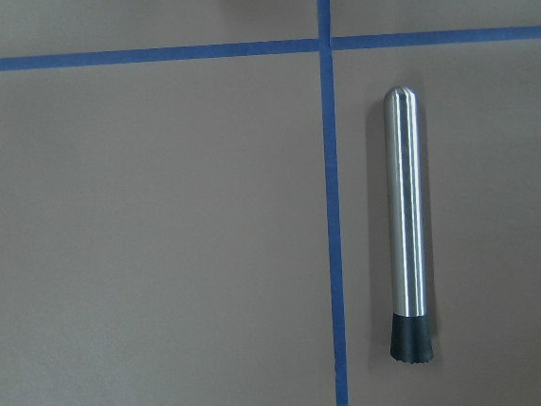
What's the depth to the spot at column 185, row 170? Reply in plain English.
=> Estimated at 34.7 centimetres.
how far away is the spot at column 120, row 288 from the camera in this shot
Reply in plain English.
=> Somewhere near 35.3 centimetres.
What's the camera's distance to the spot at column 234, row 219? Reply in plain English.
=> It's 35.0 centimetres away.
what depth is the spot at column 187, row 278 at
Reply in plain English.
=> Around 35.3 centimetres.
